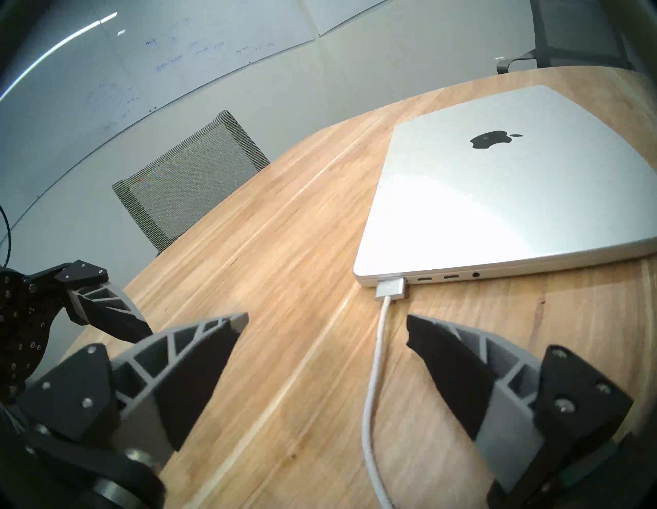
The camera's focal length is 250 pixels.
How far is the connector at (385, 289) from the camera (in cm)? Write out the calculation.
True size ≈ 1.7 cm
Edge pixels: (375, 289), (405, 289)
Size in pixels = 405 − 375 = 30 px
Distance = focal length × true size / size in pixels = 250 × 1.7 / 30 = 14.2 cm
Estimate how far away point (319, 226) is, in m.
0.271
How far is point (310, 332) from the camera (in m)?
0.164
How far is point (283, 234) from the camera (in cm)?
29.6
